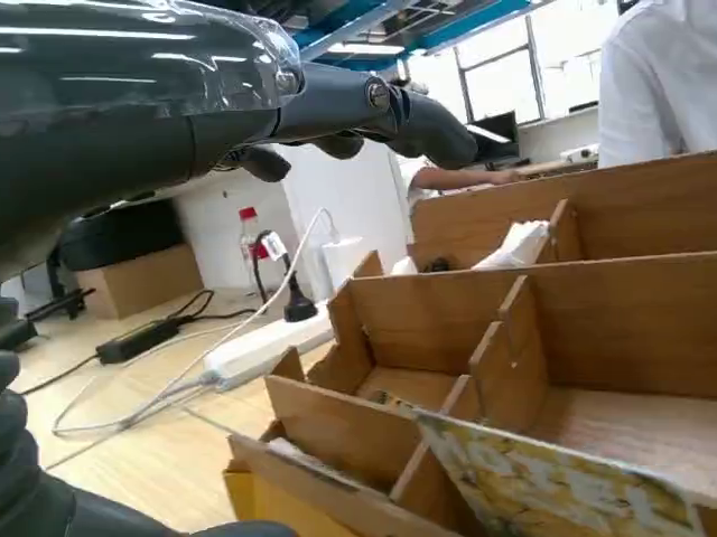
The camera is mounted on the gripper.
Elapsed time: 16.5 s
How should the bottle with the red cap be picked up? Upright, with a gentle grip around its body.
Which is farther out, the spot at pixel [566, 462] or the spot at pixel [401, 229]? The spot at pixel [401, 229] is deeper.
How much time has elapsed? 16.5 seconds have elapsed.
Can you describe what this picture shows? A dark robotic hand reaches over a wooden organizer with compartments on a light wood table, with a power strip, cables and a red-capped bottle nearby and people in white in the background.
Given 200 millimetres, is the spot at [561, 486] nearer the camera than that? Yes.
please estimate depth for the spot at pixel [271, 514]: I'd estimate 186 millimetres.
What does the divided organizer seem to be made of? Thin wooden boards.
